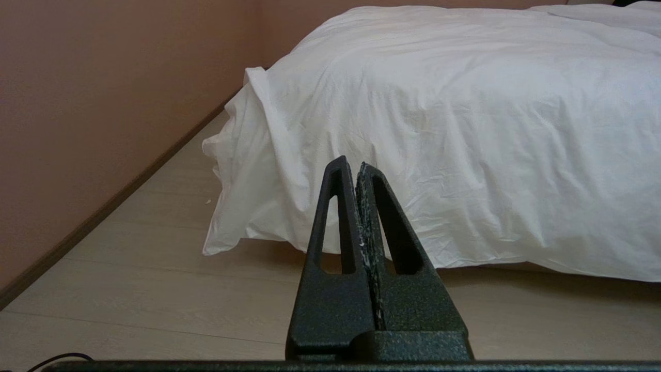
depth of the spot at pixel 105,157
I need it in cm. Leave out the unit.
120.1
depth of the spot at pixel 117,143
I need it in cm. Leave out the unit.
125.3
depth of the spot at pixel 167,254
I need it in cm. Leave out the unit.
106.0
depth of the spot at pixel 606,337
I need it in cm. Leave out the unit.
83.8
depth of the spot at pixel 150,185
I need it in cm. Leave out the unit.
139.0
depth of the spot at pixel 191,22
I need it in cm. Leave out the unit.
169.9
